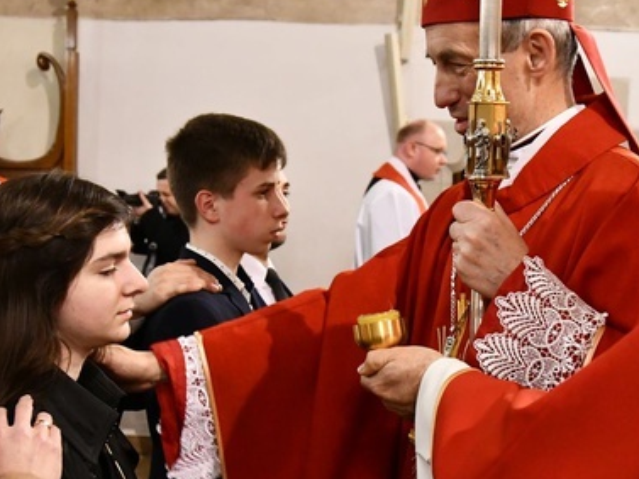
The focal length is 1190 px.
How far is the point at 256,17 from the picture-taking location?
7425mm

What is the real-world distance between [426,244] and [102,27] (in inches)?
212

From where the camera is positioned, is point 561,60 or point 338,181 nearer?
point 561,60

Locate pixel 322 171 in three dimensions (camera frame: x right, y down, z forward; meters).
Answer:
(0.02, -0.42, 7.42)

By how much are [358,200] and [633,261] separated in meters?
5.58

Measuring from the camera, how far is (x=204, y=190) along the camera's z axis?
3.21 m

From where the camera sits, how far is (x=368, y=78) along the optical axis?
7412 mm

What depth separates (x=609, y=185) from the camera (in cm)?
201

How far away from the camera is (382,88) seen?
7.42 meters

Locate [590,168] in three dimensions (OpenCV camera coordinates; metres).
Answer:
(0.48, -0.12, 2.08)

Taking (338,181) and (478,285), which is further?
(338,181)

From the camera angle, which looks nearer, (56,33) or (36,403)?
(36,403)

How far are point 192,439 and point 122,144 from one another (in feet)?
17.1

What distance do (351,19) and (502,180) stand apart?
218 inches

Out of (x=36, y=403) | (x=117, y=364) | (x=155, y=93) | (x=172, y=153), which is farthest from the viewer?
(x=155, y=93)

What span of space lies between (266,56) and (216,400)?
5235 mm

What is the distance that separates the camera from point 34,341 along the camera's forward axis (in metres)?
2.00

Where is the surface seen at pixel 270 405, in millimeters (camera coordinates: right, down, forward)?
(-99, 335, 2391)

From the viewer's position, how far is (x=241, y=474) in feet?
7.82

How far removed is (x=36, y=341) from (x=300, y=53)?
5577 millimetres

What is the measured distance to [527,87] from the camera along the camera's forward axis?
221cm

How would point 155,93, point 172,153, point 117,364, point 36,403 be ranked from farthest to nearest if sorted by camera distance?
1. point 155,93
2. point 172,153
3. point 117,364
4. point 36,403

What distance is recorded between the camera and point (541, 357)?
1839mm
